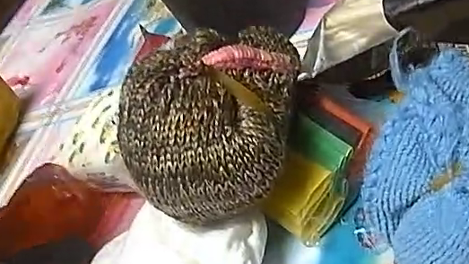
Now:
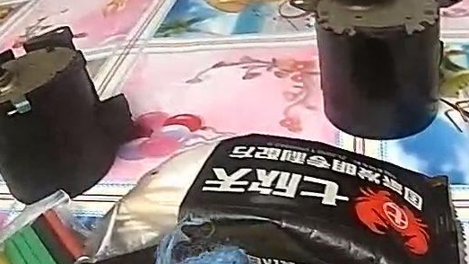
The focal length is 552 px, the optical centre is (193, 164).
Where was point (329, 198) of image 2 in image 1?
out of view
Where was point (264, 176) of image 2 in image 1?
out of view
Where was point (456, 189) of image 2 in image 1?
out of view
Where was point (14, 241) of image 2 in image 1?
hidden
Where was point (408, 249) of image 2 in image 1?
out of view
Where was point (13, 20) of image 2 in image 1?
out of view
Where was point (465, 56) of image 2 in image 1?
out of view
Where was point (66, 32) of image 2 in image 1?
out of view
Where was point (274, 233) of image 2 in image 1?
out of view
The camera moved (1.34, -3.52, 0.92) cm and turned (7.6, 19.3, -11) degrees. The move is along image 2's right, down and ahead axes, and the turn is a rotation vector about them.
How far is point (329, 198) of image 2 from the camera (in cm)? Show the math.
Match in image 1: out of view, so can't triangulate
Estimated depth ≈ 16.7 cm
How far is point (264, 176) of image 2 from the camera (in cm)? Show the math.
Match in image 1: out of view, so can't triangulate
Estimated depth ≈ 17.8 cm
